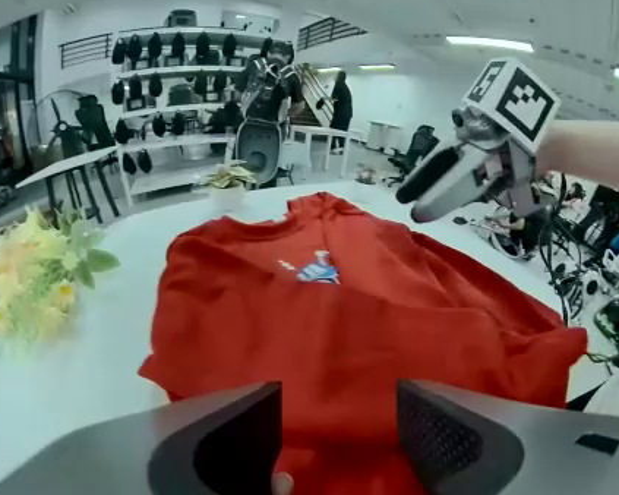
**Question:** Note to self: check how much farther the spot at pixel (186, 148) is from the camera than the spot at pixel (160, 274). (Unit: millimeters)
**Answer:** 3248

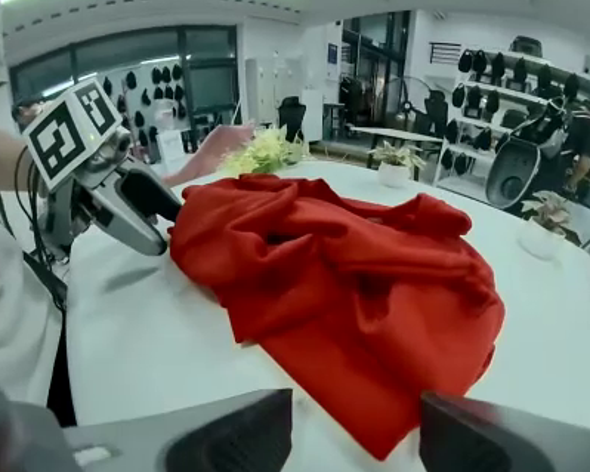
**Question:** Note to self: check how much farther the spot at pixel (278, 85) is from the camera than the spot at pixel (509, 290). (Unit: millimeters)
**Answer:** 3586

